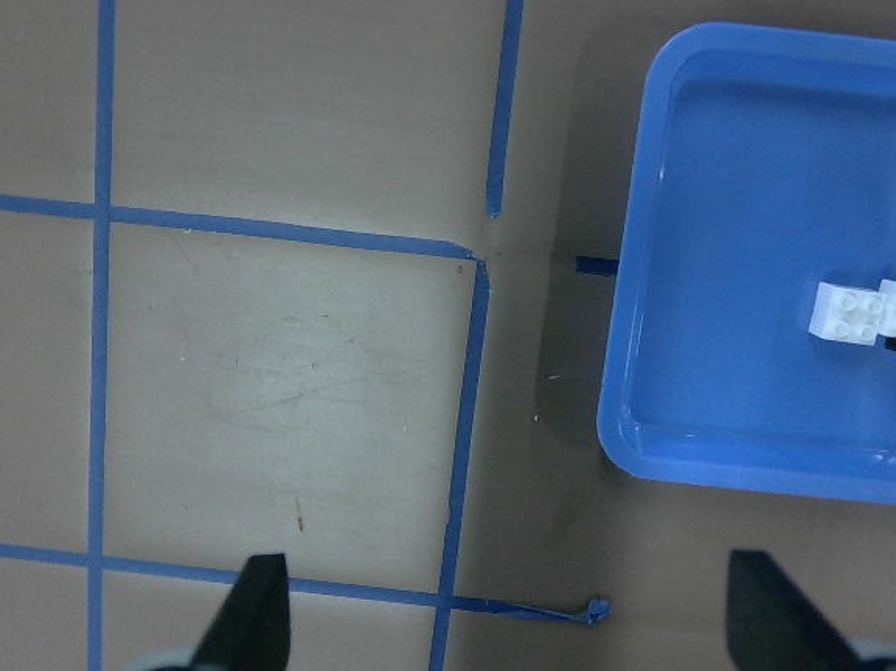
The z-distance from the camera to the blue tray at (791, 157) is 430 mm.
Measured sideways from the fingers, the position of the blue tray is 188 mm right.
The gripper, to aim squarely at the blue tray, must move in the image up.
